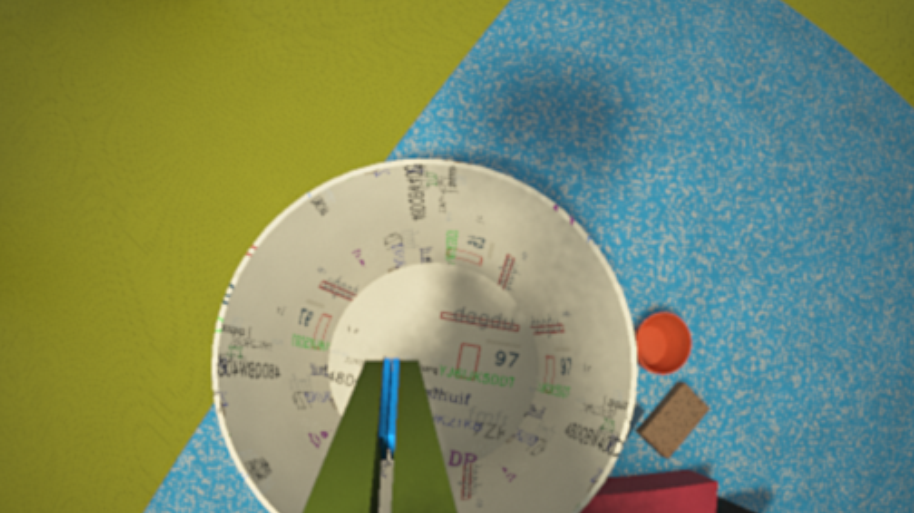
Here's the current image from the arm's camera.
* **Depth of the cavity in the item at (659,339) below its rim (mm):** 37
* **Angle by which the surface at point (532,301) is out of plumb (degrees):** 12
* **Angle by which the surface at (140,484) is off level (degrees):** 0
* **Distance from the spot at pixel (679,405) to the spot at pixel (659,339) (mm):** 66
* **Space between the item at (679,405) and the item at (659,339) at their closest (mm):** 23
